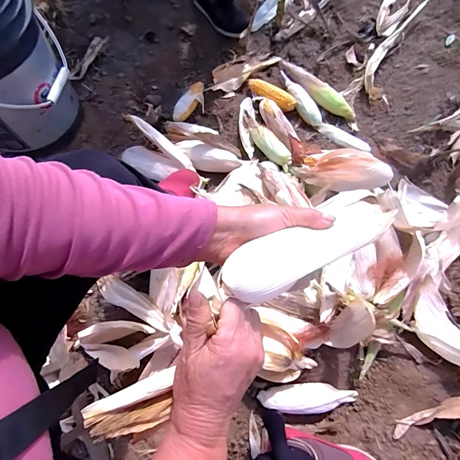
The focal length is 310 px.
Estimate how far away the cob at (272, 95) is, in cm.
95.2
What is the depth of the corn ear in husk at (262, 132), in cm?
88.4
